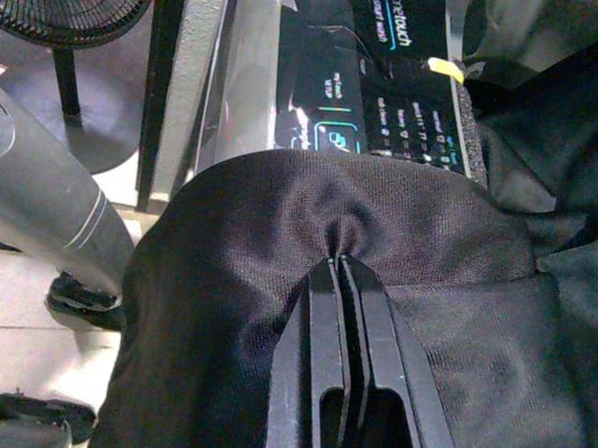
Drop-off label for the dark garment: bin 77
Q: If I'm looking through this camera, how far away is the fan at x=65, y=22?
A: The depth is 23.6 inches.
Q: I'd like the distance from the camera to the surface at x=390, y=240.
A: 4.8 inches from the camera.
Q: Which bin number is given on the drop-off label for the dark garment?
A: The label says the garment goes in bin 77.
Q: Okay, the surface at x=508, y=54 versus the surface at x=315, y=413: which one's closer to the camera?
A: Closer: the surface at x=315, y=413
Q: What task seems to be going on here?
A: Handling dark fabric on a washing machine
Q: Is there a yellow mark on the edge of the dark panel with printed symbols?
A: Yes, there is a yellow mark on the panel's edge.
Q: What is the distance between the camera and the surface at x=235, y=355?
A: 3.7 inches from the camera.
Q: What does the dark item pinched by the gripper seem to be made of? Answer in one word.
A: Fabric
